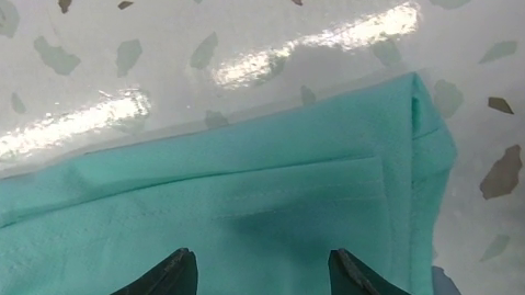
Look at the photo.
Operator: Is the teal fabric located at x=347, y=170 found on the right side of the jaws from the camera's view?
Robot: Yes.
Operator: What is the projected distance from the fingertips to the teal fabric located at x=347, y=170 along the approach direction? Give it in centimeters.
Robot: 2.9 cm.
